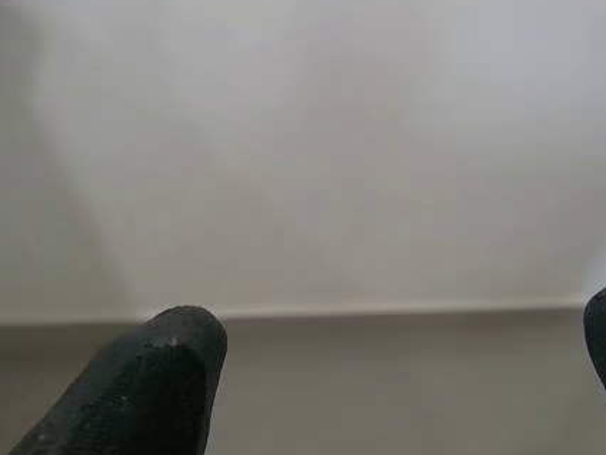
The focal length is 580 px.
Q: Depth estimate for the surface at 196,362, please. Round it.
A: Estimated at 0.09 metres.
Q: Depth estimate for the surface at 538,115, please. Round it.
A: Estimated at 0.84 metres.
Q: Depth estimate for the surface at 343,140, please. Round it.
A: Estimated at 0.83 metres.
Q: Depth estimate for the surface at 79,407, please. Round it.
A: Estimated at 0.07 metres.
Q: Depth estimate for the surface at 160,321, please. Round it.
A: Estimated at 0.10 metres.
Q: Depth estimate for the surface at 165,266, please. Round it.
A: Estimated at 0.92 metres.
